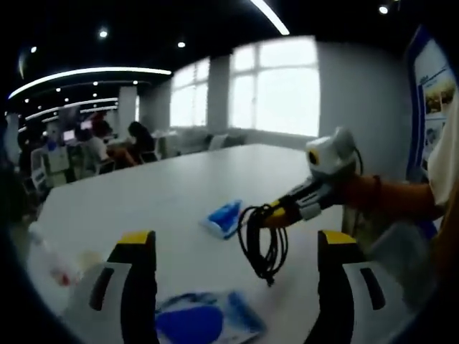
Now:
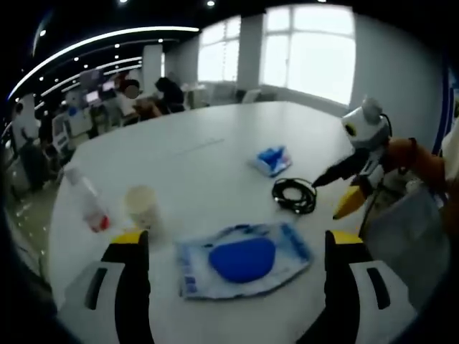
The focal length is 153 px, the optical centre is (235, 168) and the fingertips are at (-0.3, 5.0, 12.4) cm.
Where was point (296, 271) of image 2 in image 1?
[246, 339]
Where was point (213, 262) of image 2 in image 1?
[161, 327]
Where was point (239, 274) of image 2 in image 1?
[186, 339]
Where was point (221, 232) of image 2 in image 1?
[168, 300]
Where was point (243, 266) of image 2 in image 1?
[189, 332]
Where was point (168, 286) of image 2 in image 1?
out of view
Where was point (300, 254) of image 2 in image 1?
[250, 324]
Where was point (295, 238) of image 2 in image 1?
[243, 308]
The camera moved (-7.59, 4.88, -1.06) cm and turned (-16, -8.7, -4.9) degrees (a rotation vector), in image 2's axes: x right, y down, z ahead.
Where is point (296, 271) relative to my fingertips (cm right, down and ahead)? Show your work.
Same point in image 1: (246, 339)
Lens distortion: too large to triangulate
Depth by eye: about 18.1 cm
Right of the camera: about 9.3 cm
Down from the camera: about 15.7 cm
Offset = (right, down, depth) - fingertips = (9.3, 15.7, 18.1) - (-0.3, 5.0, 12.4) = (9.6, 10.7, 5.7) cm
Between the fingers? no
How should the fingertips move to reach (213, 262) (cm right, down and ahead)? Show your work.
Same point in image 1: (161, 327)
Lens distortion: too large to triangulate
Depth by eye: about 19.9 cm
Right of the camera: about -3.4 cm
Down from the camera: about 14.3 cm
Offset = (right, down, depth) - fingertips = (-3.4, 14.3, 19.9) - (-0.3, 5.0, 12.4) = (-3.1, 9.3, 7.5) cm
Between the fingers? no
